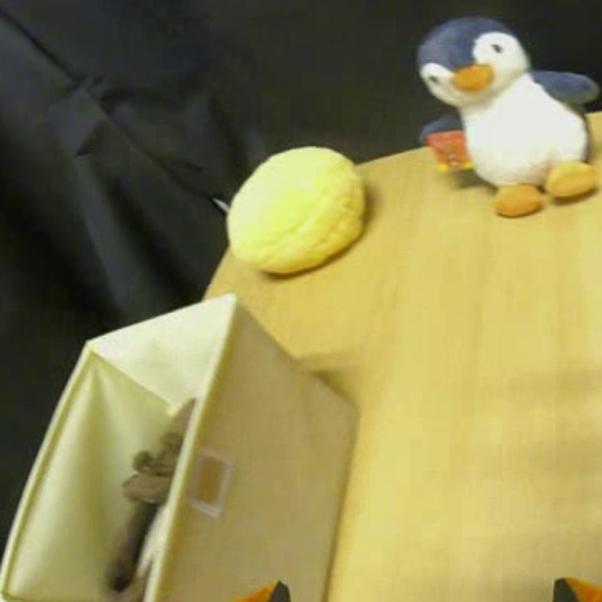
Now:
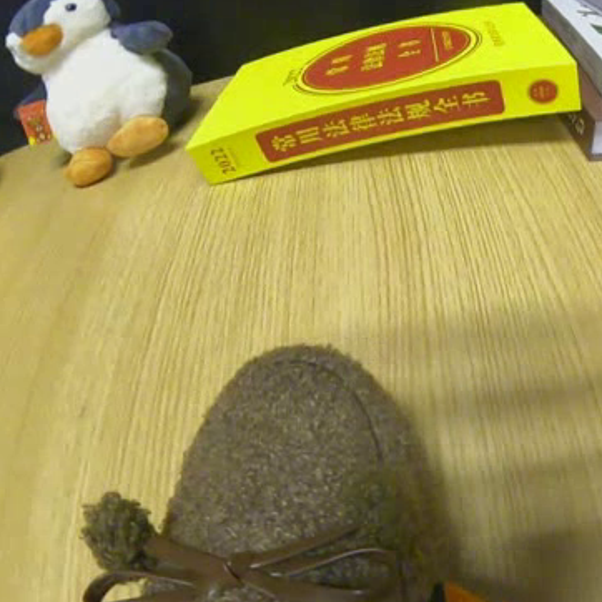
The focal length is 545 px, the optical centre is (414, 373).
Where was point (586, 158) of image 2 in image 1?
out of view
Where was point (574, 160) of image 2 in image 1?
out of view
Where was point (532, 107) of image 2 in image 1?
out of view
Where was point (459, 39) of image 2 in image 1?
out of view
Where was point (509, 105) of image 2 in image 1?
out of view
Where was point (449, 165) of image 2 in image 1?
out of view
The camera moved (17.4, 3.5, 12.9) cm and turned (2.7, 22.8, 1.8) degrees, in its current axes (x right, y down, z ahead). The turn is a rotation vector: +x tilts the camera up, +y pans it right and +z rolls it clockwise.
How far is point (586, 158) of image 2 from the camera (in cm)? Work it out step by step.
Same point in image 1: out of view, so can't triangulate
Depth ≈ 30.5 cm
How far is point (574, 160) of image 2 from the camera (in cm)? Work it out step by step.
Same point in image 1: out of view, so can't triangulate
Depth ≈ 30.4 cm
